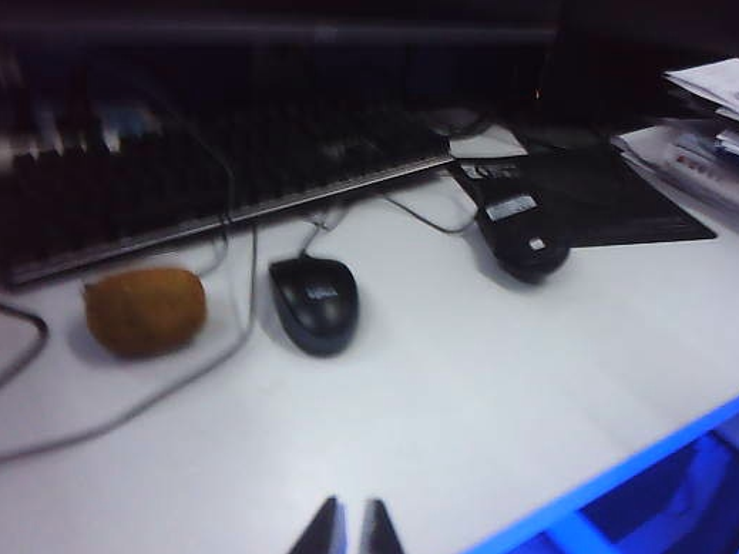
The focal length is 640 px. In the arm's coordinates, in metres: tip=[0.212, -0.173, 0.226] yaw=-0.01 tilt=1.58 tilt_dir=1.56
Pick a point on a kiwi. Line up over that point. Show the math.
Kiwi: pixel (144, 312)
Going straight down, the gripper lands: below the image
Error right in the image ≈ -0.146 m
Error up in the image ≈ 0.264 m
Image right, in the arm's axes = (cos(yaw), sin(yaw)) = (cos(-0.01), sin(-0.01)) = (1.000, -0.010)
Image up, in the arm's axes = (-sin(yaw), cos(yaw)) = (0.010, 1.000)
Move = error right × image right + error up × image up = -0.146 × (1.000, -0.010) + 0.264 × (0.010, 1.000) = (-0.143, 0.265) m
Target = tip + move = (0.212, -0.173) + (-0.143, 0.265) = (0.069, 0.092) m
Distance to move = √((-0.143)² + 0.265²) = 0.301 m
Lined up already (within 0.02 m)? 0.301 ≥ 0.02, so no
